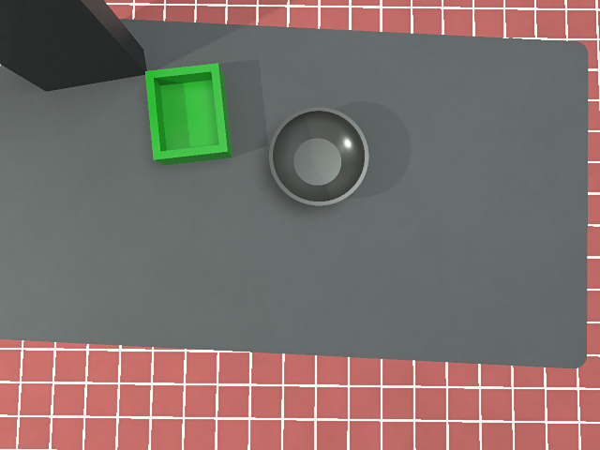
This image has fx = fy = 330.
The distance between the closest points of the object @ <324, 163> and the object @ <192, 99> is 3.8 centimetres.
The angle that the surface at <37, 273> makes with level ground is 0 degrees.
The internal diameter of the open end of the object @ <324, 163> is 8.3 centimetres.
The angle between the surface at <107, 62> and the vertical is 0 degrees.
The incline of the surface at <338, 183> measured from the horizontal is 34 degrees.
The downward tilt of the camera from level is 87 degrees.
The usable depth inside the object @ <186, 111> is 1.5 centimetres.
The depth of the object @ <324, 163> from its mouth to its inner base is 2.1 centimetres.
